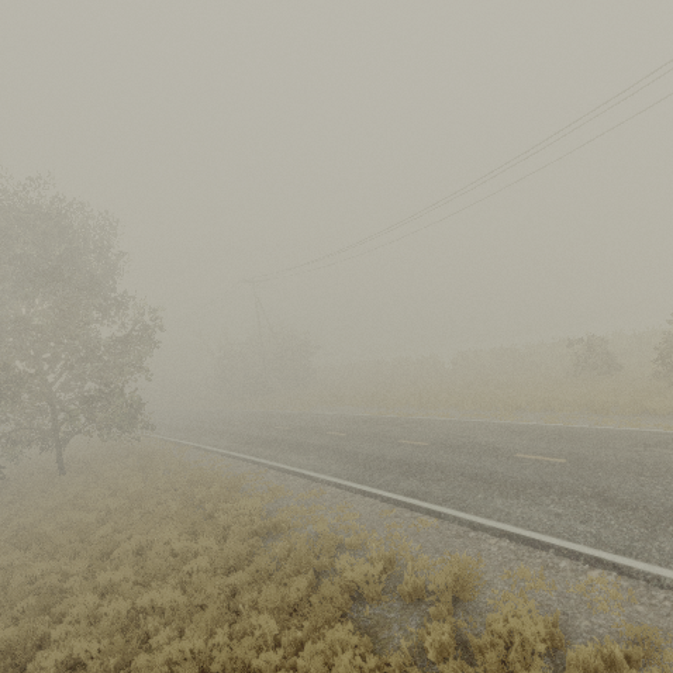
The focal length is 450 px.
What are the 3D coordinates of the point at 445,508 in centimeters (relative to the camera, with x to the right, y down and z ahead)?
(257, 409, 1021)

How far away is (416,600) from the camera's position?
722 centimetres

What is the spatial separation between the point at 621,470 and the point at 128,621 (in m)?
11.0

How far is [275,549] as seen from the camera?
9.94m

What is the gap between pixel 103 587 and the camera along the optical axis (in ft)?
31.6

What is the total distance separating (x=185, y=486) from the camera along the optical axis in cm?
1696

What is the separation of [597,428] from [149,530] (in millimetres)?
14193

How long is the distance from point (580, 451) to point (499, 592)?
646 cm

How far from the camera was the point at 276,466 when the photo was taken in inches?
671

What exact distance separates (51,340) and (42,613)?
16.0 metres

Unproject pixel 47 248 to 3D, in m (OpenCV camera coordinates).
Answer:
(-12.72, -3.74, 20.57)

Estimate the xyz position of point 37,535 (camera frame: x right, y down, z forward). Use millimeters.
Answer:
(-8947, 6043, 13312)

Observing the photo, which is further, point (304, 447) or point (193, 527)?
point (304, 447)

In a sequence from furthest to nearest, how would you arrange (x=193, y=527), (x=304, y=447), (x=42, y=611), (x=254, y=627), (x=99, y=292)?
(x=99, y=292) > (x=304, y=447) > (x=193, y=527) > (x=42, y=611) > (x=254, y=627)

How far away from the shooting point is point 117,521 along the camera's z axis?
13381mm

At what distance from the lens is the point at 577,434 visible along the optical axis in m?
13.6

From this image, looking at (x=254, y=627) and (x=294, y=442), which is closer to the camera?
(x=254, y=627)

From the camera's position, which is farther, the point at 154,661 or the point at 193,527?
the point at 193,527

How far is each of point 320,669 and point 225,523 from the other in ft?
22.1

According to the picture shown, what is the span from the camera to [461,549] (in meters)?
8.55

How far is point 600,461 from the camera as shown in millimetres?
10957

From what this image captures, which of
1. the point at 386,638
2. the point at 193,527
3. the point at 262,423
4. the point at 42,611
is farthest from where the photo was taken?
the point at 262,423
